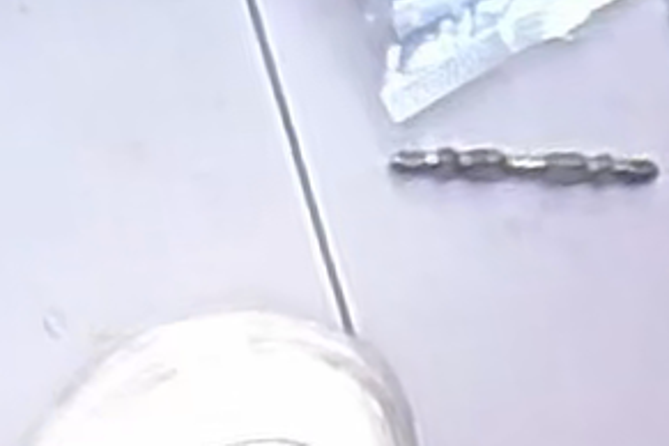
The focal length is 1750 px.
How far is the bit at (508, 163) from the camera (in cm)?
41.0
